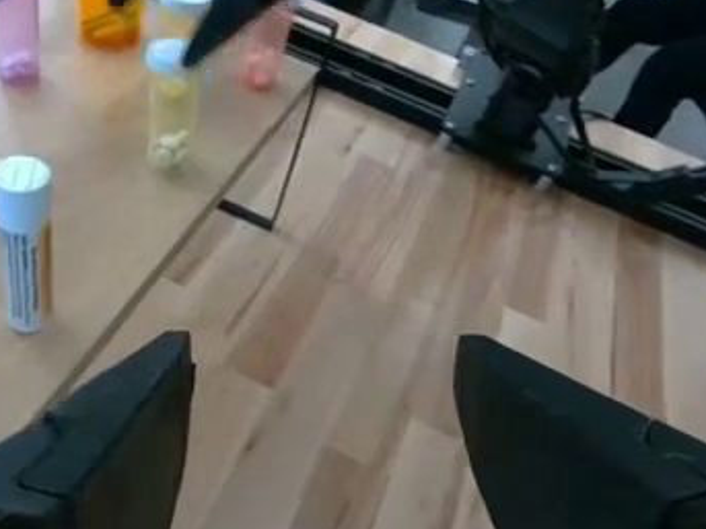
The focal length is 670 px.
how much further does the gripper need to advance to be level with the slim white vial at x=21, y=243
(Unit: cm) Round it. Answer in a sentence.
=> Ignoring sideways offset, the slim white vial at x=21, y=243 is ahead of the fingertips along the gripper's pointing direction by 11 cm.
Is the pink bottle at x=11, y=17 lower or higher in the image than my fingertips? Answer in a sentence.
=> In the image, the pink bottle at x=11, y=17 appears higher than the fingertips.
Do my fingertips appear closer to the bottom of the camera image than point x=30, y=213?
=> Yes.
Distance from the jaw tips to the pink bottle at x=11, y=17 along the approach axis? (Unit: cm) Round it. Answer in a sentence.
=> The along-axis distance from the fingertips to the pink bottle at x=11, y=17 works out to 26 cm.
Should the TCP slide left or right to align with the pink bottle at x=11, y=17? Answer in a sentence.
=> Compared with the jaws, the pink bottle at x=11, y=17 is off to the left.
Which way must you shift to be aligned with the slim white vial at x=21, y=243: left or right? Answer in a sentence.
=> To grasp the slim white vial at x=21, y=243, the jaws have to slide left.
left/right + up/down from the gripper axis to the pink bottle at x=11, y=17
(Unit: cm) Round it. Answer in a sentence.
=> Aligning the claw with the pink bottle at x=11, y=17 in the gripper's frame takes 15 cm to the left and 5 cm up.
